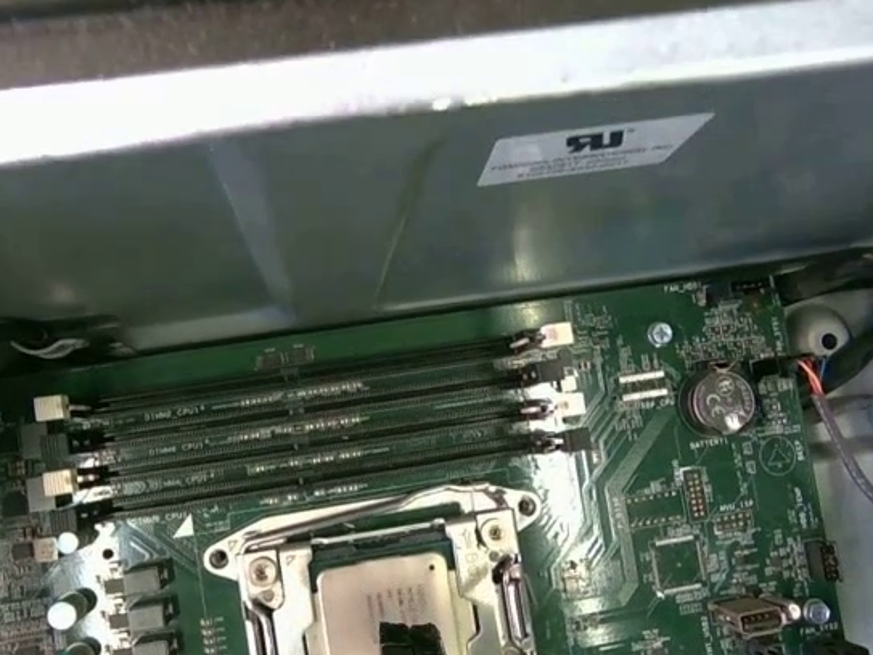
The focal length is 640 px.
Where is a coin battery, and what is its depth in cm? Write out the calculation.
Position in the image: (714, 398)
Edge pixels: (680, 402), (756, 402)
Span in the image = 756 − 680 = 76 px
Physical span ≈ 2.4 cm
Distance = focal length × physical span / span in the image = 640 × 2.4 / 76 = 20.2 cm
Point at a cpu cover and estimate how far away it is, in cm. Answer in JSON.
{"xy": [280, 633], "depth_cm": 18.3}
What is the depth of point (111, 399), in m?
0.19
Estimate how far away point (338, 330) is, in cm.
19.6
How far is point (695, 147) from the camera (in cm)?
9.7
